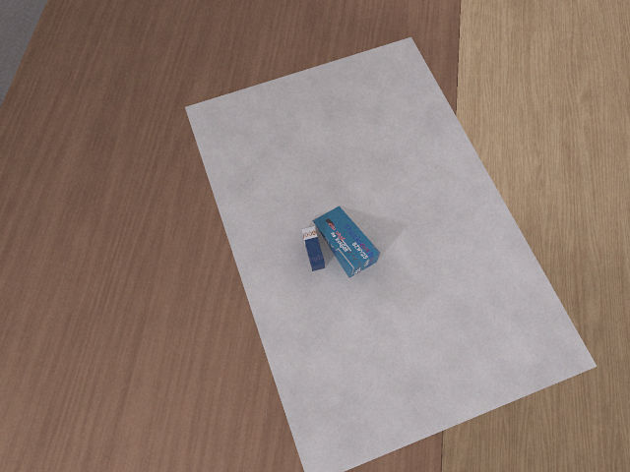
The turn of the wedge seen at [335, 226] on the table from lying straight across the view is 60°.
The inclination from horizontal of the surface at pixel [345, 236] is 24°.
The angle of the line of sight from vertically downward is 20°.
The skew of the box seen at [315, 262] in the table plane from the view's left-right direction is 75°.
